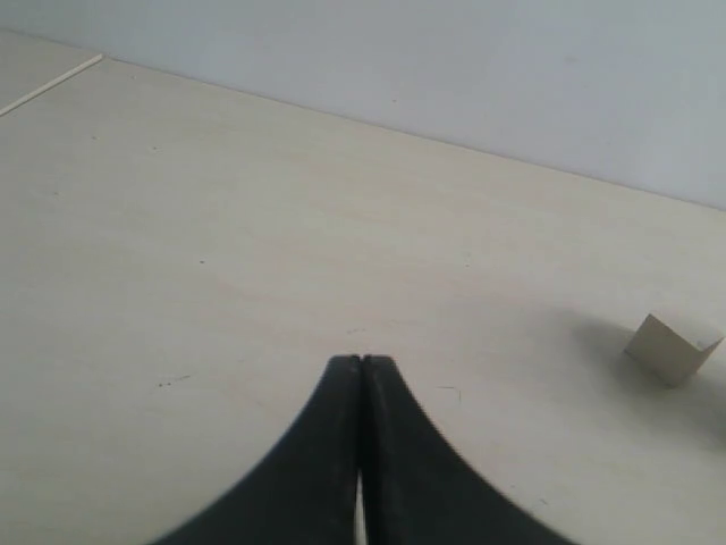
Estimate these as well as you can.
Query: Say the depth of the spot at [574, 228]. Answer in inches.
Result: Its depth is about 22.1 inches.
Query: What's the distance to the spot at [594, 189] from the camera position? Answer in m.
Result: Approximately 0.643 meters.
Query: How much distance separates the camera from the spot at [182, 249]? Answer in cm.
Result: Around 42.4 centimeters.
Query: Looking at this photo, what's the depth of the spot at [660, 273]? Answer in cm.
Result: Maybe 52.3 centimeters.
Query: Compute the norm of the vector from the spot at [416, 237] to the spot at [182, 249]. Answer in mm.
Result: roughly 199 millimeters
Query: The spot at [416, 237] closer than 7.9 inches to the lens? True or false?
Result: False
